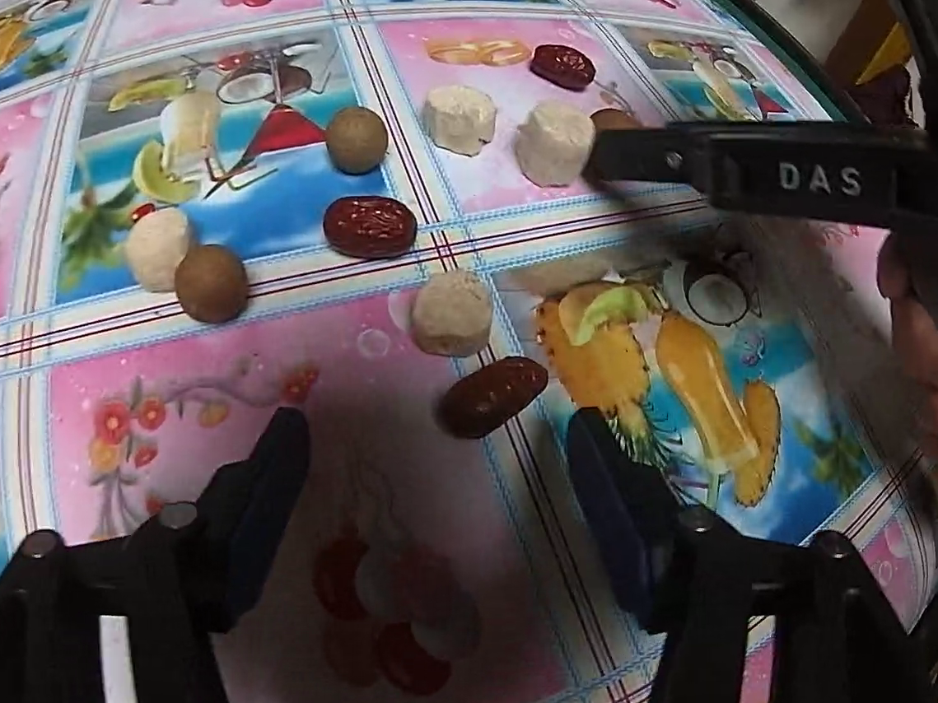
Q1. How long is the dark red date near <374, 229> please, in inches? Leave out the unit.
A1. 1

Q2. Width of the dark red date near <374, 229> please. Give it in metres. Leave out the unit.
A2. 0.02

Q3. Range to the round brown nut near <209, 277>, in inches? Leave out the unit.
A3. 5

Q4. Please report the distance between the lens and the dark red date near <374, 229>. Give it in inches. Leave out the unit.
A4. 6

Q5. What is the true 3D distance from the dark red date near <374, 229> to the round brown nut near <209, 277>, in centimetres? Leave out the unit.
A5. 5

